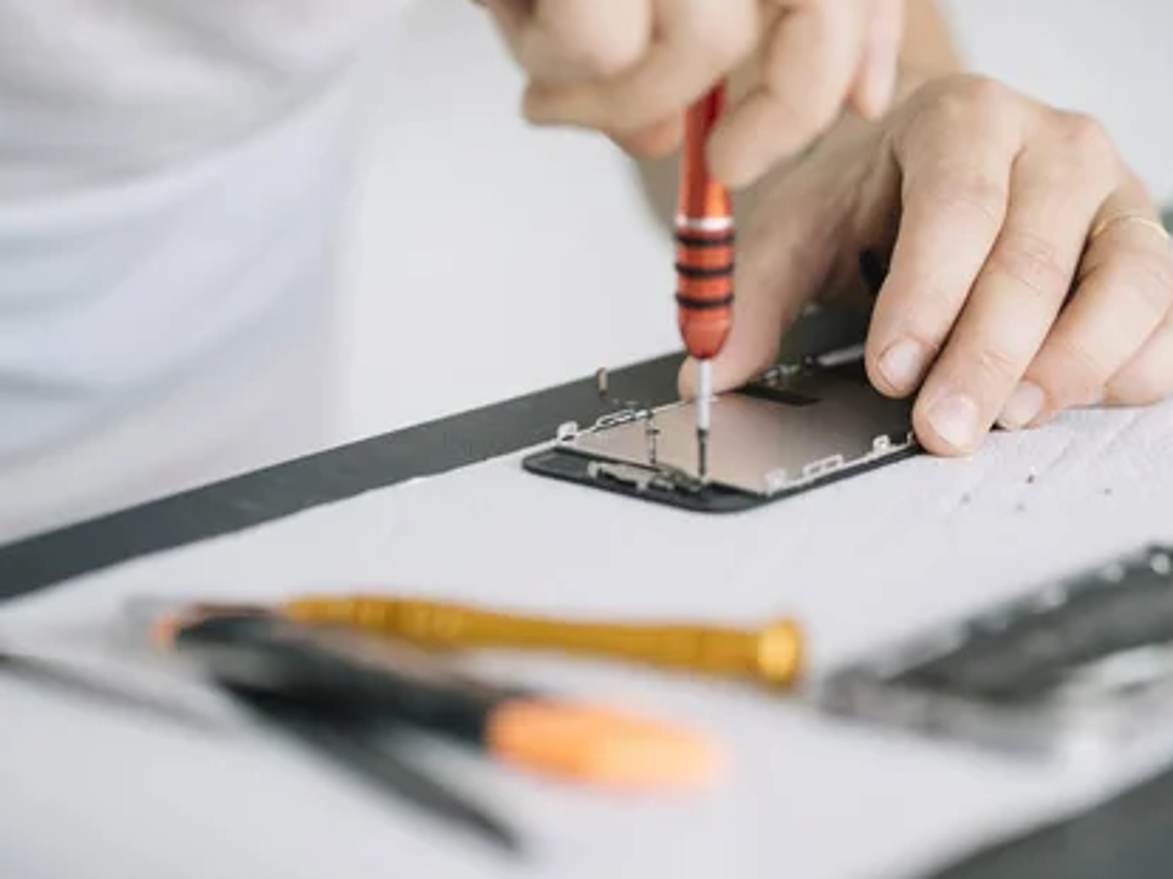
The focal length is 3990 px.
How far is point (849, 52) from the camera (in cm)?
78.4
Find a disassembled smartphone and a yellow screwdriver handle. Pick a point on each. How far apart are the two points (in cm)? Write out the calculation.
Disassembled smartphone: at (1126, 648), depth: about 71.5 cm
Yellow screwdriver handle: at (572, 637), depth: about 72.5 cm
Gap across the image: about 10.0 cm
Depth gap = 72.5 - 71.5 = 1.0 cm
Distance = sqrt(gap across the image^2 + depth gap^2) = sqrt(10.0^2 + 1.0^2) = 10.0 cm
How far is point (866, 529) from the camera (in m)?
0.810
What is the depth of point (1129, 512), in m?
0.824
